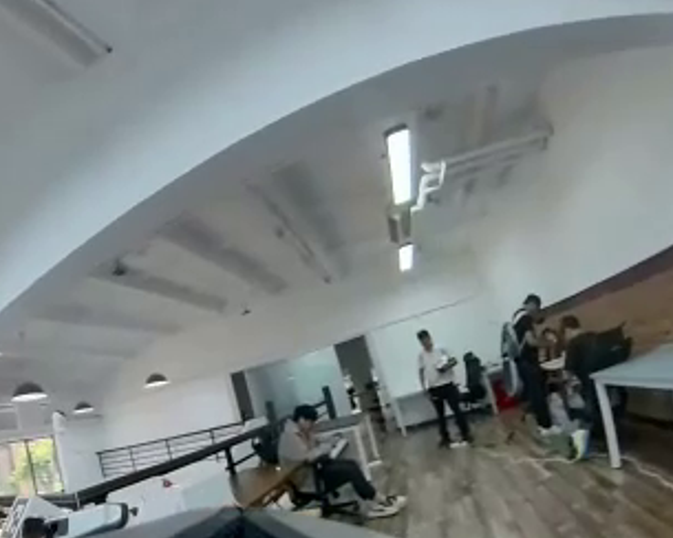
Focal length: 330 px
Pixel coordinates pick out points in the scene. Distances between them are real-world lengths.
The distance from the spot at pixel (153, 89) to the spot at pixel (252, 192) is 7.2 ft.
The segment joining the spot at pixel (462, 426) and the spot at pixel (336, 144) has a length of 12.6 ft.
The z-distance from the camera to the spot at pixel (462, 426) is 14.0 ft.
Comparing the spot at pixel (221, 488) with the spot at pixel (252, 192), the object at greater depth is the spot at pixel (252, 192).
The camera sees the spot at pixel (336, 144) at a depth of 11.4 ft.
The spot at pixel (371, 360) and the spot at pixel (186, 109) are 16.1 ft apart.
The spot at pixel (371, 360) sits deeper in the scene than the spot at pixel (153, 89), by 13.4 ft.
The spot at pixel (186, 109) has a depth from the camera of 4.3 ft.
